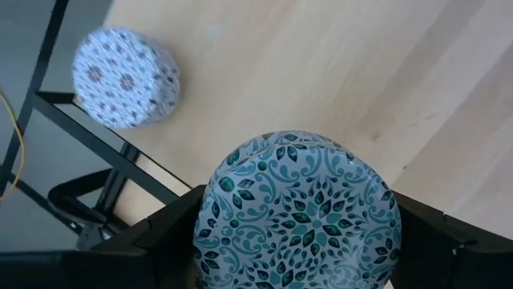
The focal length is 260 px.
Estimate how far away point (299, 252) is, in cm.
7.6
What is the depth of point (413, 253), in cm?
7.3
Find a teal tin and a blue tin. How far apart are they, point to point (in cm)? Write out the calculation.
Teal tin: pixel (296, 212), depth ≈ 7.3 cm
Blue tin: pixel (124, 77), depth ≈ 15.3 cm
Offset in the image plane ≈ 10.8 cm
Depth offset = 15.3 - 7.3 = 8.0 cm
Total distance = sqrt(offset in the image plane^2 + depth offset^2) = sqrt(10.8^2 + 8.0^2) = 13.4 cm
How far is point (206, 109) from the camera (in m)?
0.188
